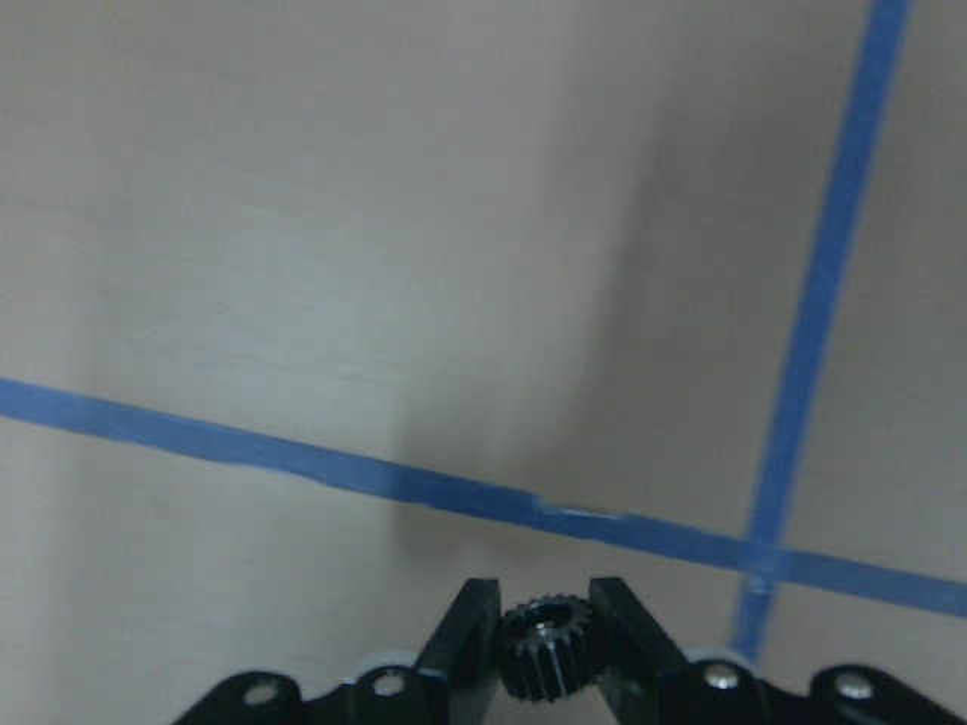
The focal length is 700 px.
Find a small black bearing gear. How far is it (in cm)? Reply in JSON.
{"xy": [549, 653], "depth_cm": 12.5}
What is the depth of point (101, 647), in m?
0.19
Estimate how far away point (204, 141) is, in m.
0.18
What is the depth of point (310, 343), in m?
0.18
